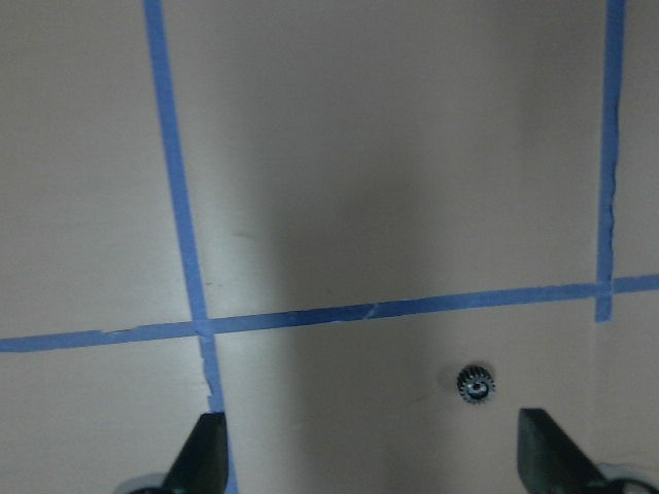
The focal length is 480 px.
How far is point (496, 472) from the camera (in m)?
0.31
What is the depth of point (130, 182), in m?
0.28
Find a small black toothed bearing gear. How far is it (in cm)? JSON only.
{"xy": [477, 388], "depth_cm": 29.5}
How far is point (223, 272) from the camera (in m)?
0.29
